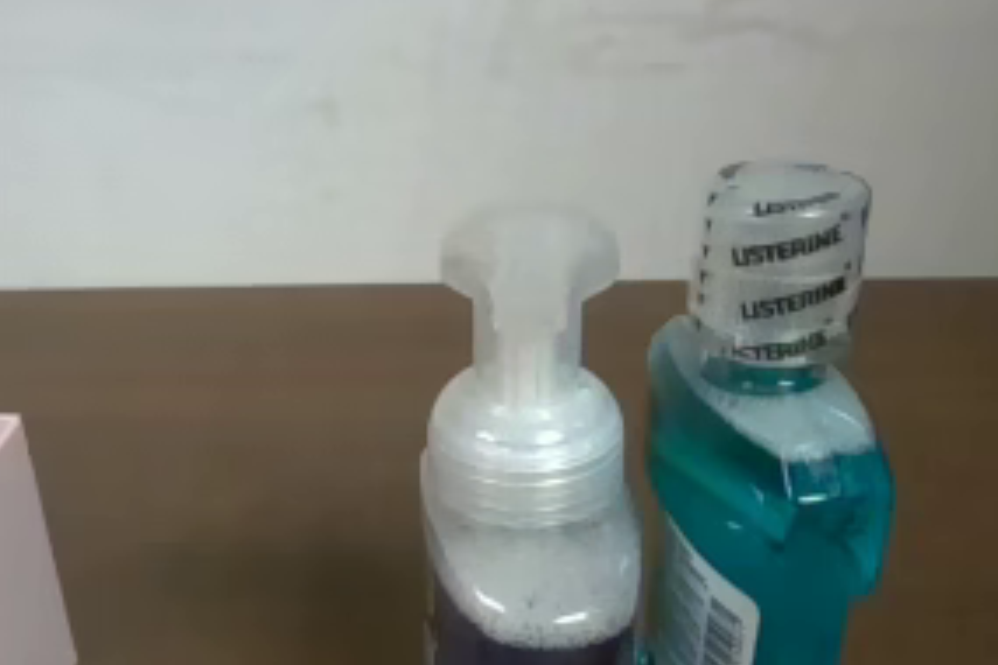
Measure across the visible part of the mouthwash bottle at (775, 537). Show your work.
Real span ~ 4.2 cm
Opposite edges: (666, 532), (883, 542)
Span in pixels = sqrt((883 - 666)**2 + (542 - 532)**2) = 217 px
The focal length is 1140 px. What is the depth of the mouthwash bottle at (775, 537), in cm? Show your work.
Depth = focal length * real span / span in pixels = 1140 * 4.2 / 217 = 22.1 cm
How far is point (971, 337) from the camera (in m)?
0.54
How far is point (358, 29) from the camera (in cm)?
56.5
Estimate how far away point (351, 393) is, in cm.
52.2
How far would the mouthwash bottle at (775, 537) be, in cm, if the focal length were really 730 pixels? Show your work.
Depth = focal length * real span / span in pixels = 730 * 4.2 / 217 = 14.1 cm
